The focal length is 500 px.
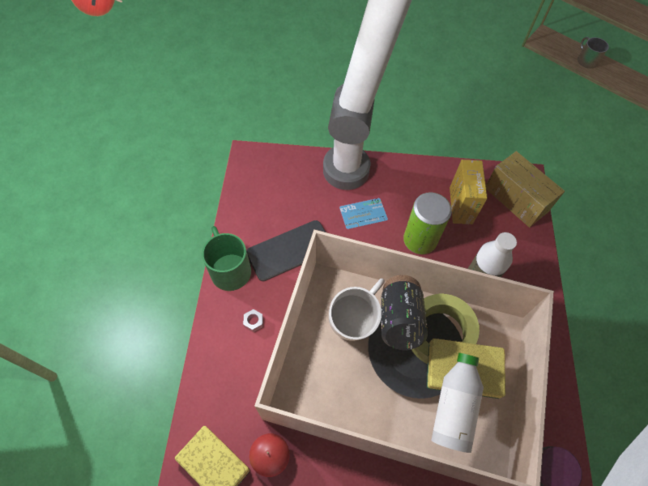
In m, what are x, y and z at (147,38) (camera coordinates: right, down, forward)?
(-0.771, -0.891, 2.181)

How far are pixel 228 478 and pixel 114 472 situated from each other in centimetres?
81.3

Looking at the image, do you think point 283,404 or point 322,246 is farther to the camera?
point 322,246

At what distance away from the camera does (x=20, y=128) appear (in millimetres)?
1934

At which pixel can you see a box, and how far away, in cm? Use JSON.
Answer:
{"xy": [467, 192], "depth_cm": 91.9}

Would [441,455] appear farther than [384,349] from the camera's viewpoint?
No

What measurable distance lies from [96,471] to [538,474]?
119.3 cm

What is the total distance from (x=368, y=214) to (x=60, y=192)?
1.31 meters

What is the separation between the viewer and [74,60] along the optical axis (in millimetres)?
2111

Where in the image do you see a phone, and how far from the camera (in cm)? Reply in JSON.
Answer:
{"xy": [282, 251], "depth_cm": 95.2}

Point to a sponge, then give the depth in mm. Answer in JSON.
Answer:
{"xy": [211, 461], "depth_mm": 756}

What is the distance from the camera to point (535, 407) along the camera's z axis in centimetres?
73.8

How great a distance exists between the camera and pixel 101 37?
2.18 meters

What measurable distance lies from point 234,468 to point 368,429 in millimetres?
218

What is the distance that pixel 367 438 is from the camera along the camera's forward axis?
693 mm

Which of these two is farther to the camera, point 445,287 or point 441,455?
point 445,287

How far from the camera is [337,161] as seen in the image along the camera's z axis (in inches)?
39.01

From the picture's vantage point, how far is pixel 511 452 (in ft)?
2.59

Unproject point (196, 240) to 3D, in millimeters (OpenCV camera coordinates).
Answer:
(-438, -10, 1719)

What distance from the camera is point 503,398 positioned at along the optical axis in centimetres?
83.6
